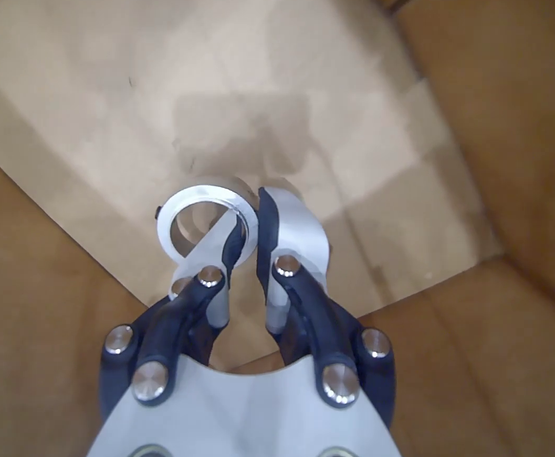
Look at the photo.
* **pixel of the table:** not in frame
* **pixel of the box:** (84, 74)
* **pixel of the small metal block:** small metal block not visible
